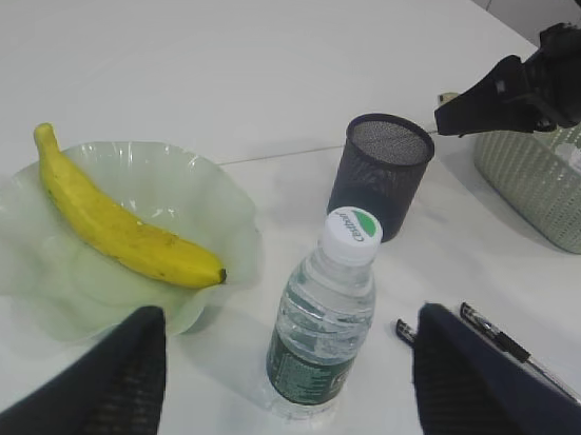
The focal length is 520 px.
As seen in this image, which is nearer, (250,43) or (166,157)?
(166,157)

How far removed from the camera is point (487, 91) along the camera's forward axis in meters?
0.41

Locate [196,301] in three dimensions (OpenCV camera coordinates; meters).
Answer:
(-0.070, 0.063, 0.390)

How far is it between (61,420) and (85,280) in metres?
0.39

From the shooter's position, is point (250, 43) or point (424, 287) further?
point (250, 43)

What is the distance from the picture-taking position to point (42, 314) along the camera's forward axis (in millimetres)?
406

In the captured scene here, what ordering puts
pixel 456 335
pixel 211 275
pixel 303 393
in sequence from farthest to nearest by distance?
pixel 211 275 → pixel 303 393 → pixel 456 335

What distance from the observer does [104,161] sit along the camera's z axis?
482 millimetres

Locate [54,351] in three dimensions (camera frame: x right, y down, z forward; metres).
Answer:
(-0.176, 0.100, 0.390)

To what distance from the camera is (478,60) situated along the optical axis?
2.859ft

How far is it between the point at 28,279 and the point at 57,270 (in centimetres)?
3.3

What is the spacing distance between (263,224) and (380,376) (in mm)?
184

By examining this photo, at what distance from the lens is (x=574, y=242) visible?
1.790 ft

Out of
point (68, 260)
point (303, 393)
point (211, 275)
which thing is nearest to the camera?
point (303, 393)

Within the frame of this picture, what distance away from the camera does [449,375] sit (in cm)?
9.8

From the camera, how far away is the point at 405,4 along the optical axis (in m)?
0.99

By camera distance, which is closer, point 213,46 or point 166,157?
point 166,157

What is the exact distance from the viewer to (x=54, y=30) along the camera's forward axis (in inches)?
28.53

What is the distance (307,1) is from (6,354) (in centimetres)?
77.5

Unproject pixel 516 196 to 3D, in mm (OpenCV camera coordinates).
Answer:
(252, -24, 587)

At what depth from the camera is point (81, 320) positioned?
0.41 metres

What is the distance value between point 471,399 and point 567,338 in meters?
0.46
